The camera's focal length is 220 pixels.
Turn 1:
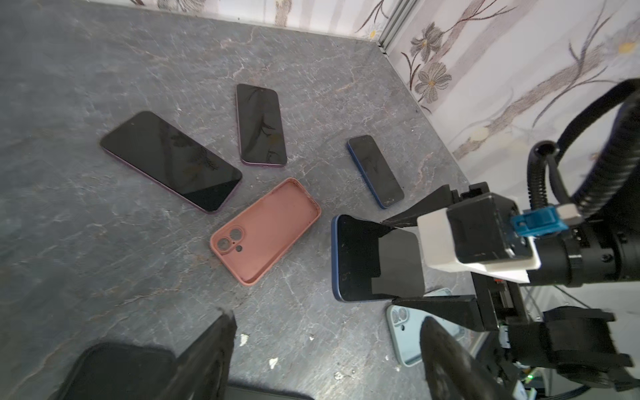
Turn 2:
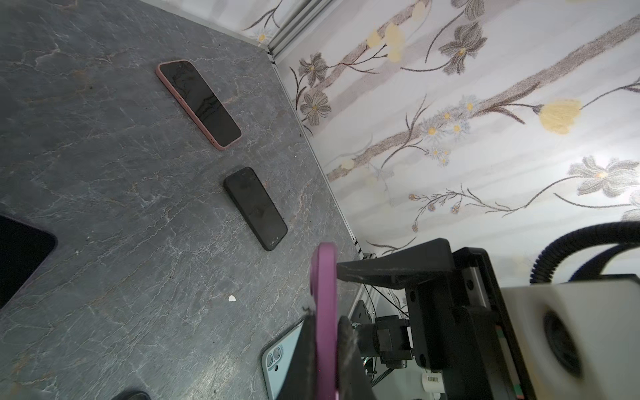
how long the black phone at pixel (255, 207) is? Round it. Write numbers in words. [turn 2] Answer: fifteen centimetres
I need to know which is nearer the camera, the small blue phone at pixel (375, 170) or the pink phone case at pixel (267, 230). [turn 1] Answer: the pink phone case
